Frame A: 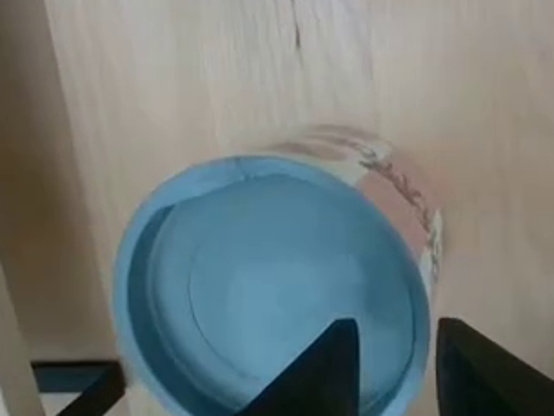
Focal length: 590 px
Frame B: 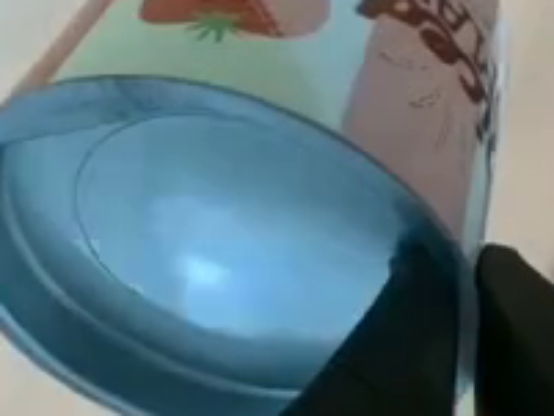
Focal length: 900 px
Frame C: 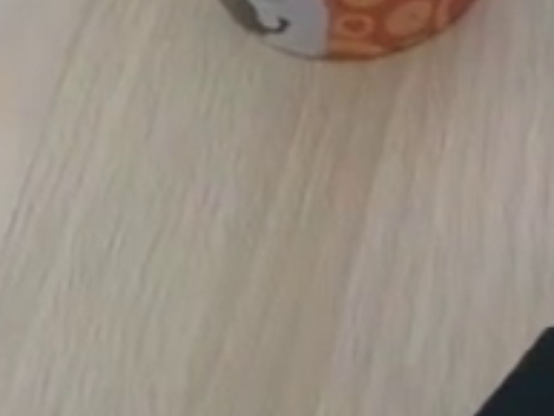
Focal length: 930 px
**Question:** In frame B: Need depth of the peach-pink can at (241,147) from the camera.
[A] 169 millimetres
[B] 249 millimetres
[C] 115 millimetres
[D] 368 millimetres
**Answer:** C

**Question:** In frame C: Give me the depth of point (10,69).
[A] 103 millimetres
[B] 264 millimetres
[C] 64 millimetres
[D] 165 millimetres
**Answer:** B

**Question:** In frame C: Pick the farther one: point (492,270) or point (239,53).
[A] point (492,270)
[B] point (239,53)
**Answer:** B

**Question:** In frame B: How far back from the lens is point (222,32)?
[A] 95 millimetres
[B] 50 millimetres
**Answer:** A

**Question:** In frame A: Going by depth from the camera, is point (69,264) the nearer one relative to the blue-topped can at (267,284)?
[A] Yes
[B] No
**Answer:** B

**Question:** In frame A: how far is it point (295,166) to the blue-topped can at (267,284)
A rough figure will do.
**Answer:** 28 millimetres

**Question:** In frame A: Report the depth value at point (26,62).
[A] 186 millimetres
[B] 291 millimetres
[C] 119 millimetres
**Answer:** A

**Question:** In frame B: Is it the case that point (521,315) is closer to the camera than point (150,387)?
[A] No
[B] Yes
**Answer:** B

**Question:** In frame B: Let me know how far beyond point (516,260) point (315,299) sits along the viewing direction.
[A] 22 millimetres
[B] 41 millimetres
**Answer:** A

